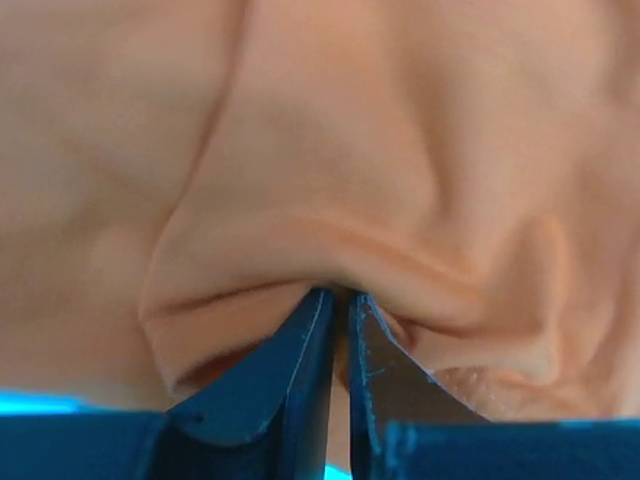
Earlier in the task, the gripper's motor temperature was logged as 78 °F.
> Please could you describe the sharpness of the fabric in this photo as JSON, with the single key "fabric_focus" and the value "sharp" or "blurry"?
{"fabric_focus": "blurry"}
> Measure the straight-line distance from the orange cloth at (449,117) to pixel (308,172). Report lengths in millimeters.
39 mm
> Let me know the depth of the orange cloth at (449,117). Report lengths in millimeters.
141 mm
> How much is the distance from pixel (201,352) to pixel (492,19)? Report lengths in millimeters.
109 mm
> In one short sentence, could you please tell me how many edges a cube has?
A cube has twelve edges.
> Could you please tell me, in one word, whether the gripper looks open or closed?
Closed
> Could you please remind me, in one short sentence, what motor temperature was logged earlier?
The motor temperature was logged as 78 °F.
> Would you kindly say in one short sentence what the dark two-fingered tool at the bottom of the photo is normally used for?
It is normally used for gripping and picking up objects.
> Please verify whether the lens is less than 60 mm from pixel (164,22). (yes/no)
no
